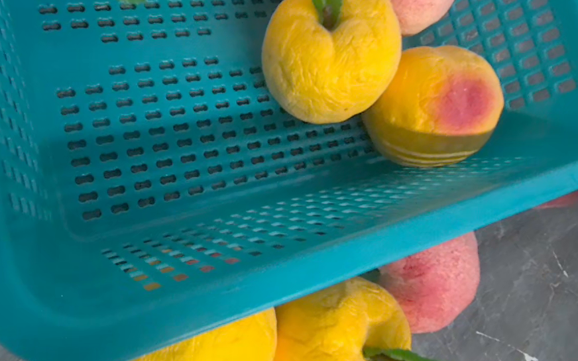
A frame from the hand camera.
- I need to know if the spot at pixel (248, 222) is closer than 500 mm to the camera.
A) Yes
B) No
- A) Yes
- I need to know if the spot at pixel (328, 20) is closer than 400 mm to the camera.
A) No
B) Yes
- B) Yes
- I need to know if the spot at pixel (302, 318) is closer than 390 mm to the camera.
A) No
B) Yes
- B) Yes
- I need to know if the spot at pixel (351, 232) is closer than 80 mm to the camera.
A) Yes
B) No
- B) No
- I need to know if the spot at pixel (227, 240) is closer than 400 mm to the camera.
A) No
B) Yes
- B) Yes
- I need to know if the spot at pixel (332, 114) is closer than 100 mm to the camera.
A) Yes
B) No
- B) No
